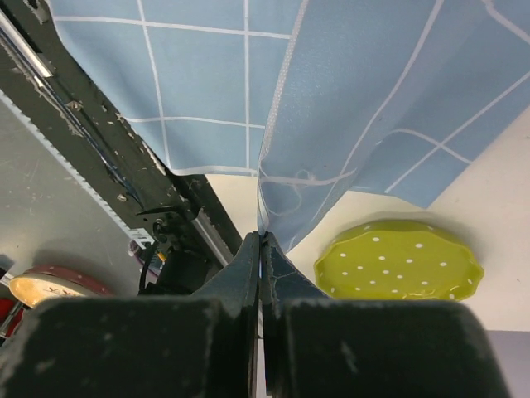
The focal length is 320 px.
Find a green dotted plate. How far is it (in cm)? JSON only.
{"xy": [392, 259], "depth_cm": 39.5}
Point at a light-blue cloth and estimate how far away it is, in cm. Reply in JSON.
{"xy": [224, 62], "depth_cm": 26.3}
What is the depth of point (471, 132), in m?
0.263
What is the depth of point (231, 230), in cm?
44.8
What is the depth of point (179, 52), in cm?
26.3
